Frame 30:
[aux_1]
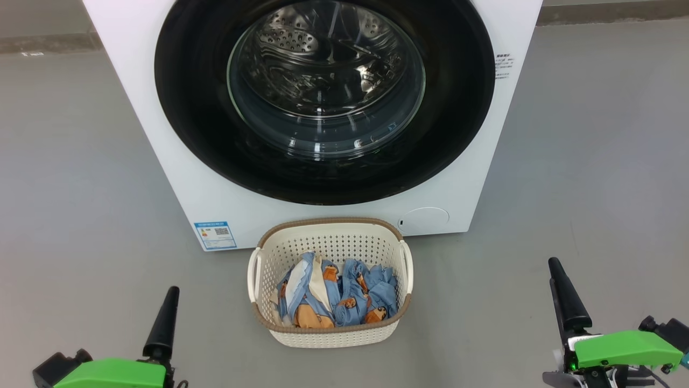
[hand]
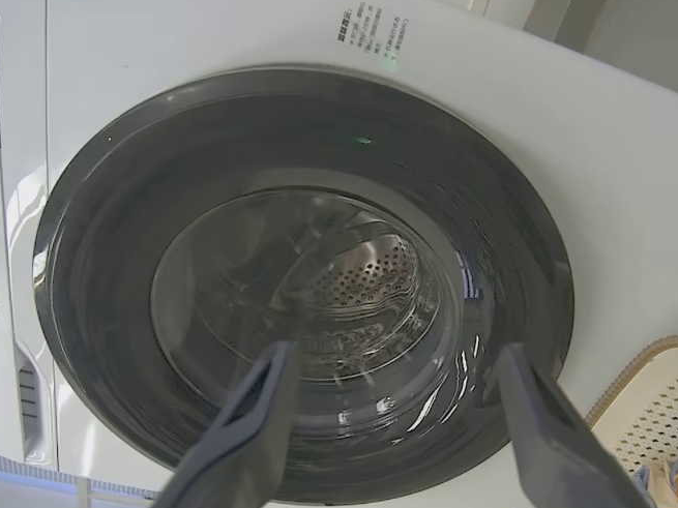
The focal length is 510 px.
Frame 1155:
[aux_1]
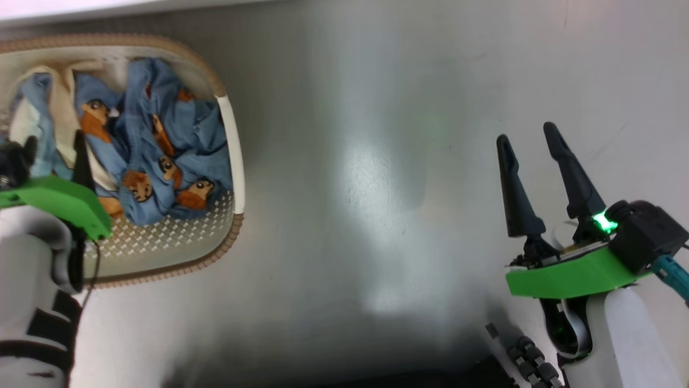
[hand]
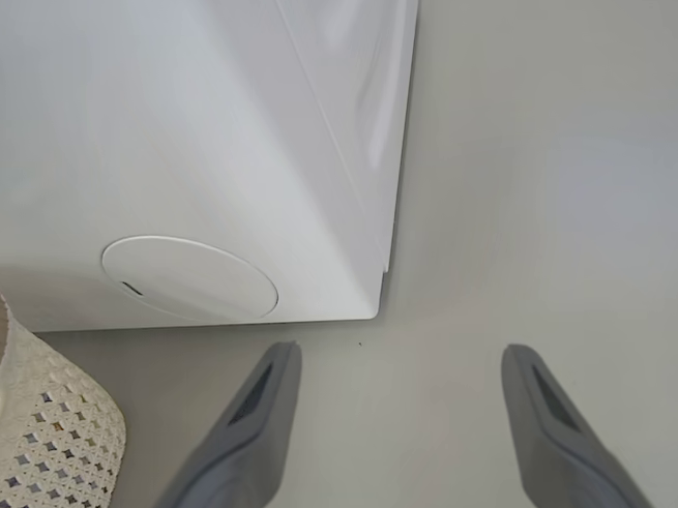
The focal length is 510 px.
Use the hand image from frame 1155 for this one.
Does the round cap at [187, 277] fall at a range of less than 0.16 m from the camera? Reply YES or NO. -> NO
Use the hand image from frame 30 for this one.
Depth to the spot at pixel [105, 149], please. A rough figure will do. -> 0.37 m
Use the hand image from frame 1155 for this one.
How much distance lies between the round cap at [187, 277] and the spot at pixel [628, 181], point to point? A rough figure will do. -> 0.31 m
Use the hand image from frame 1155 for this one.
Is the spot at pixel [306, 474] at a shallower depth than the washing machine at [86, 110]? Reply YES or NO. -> NO
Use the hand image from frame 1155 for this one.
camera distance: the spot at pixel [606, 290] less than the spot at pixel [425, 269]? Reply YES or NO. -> YES
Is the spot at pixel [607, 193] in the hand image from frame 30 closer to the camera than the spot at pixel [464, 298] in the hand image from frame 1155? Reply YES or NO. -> NO
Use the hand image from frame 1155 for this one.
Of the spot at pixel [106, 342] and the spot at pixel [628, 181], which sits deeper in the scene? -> the spot at pixel [106, 342]
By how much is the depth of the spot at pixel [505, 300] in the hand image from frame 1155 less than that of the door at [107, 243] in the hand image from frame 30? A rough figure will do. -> 0.09 m
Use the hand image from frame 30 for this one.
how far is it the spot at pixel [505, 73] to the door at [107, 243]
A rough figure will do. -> 0.34 m
